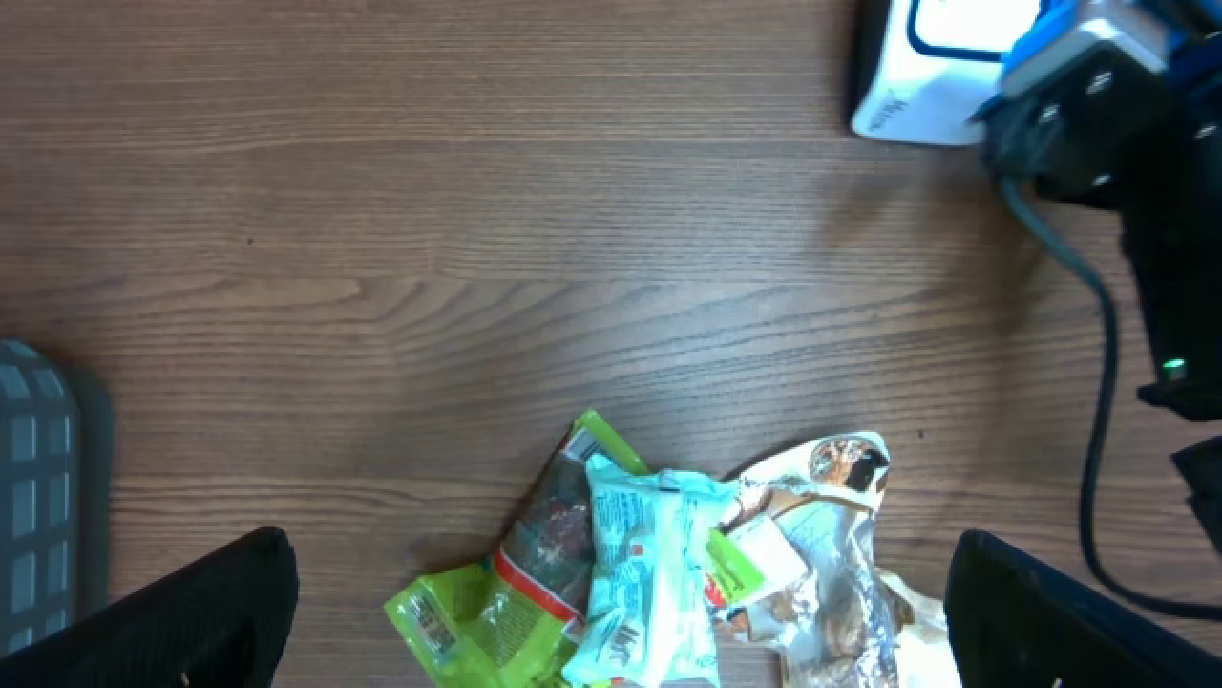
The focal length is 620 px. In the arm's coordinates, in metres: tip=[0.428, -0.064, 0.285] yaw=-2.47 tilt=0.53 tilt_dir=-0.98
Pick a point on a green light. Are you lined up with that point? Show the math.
Green light: at (1173, 364)
Spot straight below the gripper: (592, 434)
Offset right in the picture ~ 0.238 m
Offset up in the picture ~ 0.039 m
Picture right, in the arm's axes = (cos(yaw), sin(yaw)) = (cos(-2.47), sin(-2.47)) = (-0.783, -0.622)
Picture up, in the arm's axes = (-sin(yaw), cos(yaw)) = (0.622, -0.783)
Move = offset right * picture right + offset up * picture up = 0.238 * (-0.783, -0.622) + 0.039 * (0.622, -0.783) = (-0.162, -0.179) m
Goal = tip + move = (0.428, -0.064) + (-0.162, -0.179) = (0.266, -0.243) m
Length of the move = sqrt((-0.162)**2 + (-0.179)**2) = 0.241 m
Lined up (within 0.02 m)? 0.241 >= 0.02, so no
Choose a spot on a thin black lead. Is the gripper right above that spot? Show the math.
Thin black lead: at (1110, 402)
Spot straight below the gripper: (592, 434)
Offset right in the picture ~ 0.327 m
Offset up in the picture ~ 0.021 m
Picture right, in the arm's axes = (cos(yaw), sin(yaw)) = (cos(-2.47), sin(-2.47)) = (-0.783, -0.622)
Picture up, in the arm's axes = (-sin(yaw), cos(yaw)) = (0.622, -0.783)
Move = offset right * picture right + offset up * picture up = 0.327 * (-0.783, -0.622) + 0.021 * (0.622, -0.783) = (-0.243, -0.220) m
Goal = tip + move = (0.428, -0.064) + (-0.243, -0.220) = (0.185, -0.284) m
Length of the move = sqrt((-0.243)**2 + (-0.220)**2) = 0.328 m
Lined up (within 0.02 m)? 0.328 >= 0.02, so no
